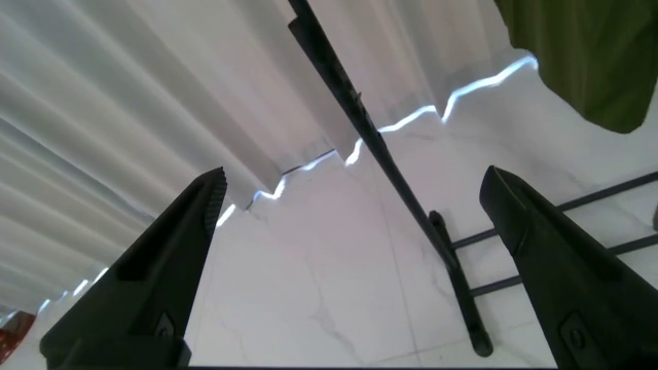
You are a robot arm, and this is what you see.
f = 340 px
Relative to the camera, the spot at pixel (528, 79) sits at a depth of 1.17 meters.
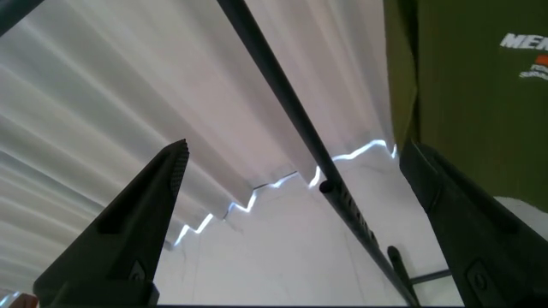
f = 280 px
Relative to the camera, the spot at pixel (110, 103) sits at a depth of 1.04 meters.
